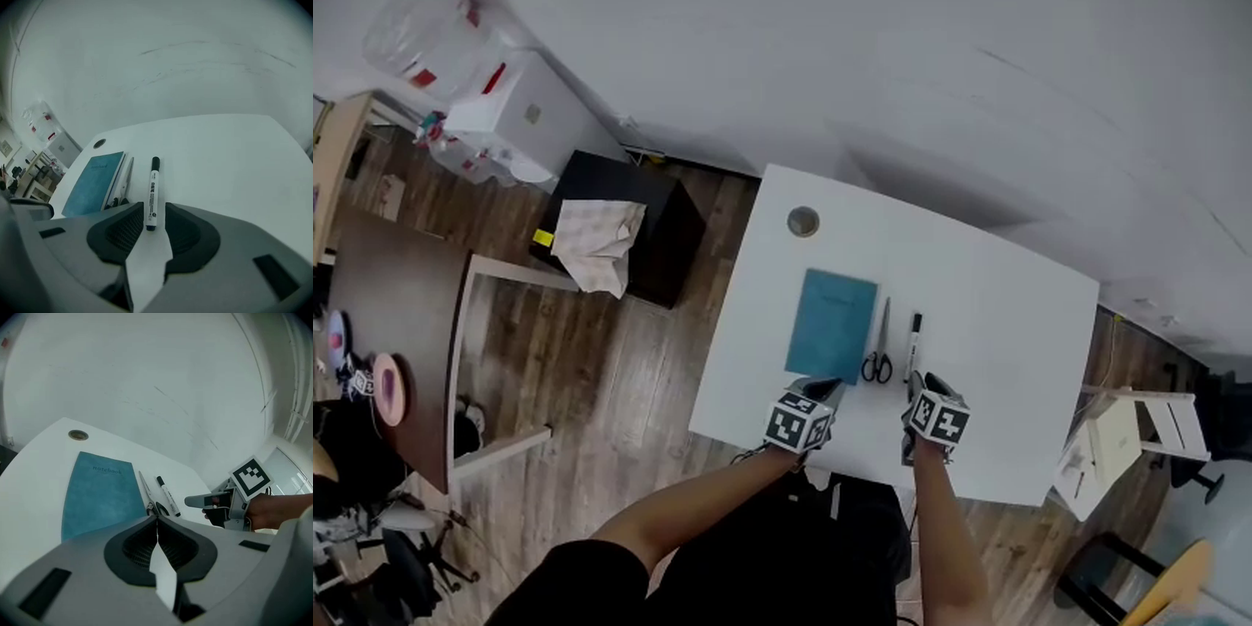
1. Is the point at (75,149) less than 60 centimetres from the camera? Answer in JSON.
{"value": false}
2. Between the point at (123,84) and the marker located at (151,193), which is at greater depth? Answer in JSON.
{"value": "point at (123,84)"}
3. Looking at this photo, would you say the point at (235,193) is nearer to the camera than the point at (133,145)? Answer in JSON.
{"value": true}
4. In terms of distance from the camera, by what margin does the point at (153,121) exceed the point at (155,174) (centimetres)? Answer in JSON.
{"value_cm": 20.2}
5. How far from the camera would you say the point at (127,135) is (centimetres)? Answer in JSON.
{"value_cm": 35.5}
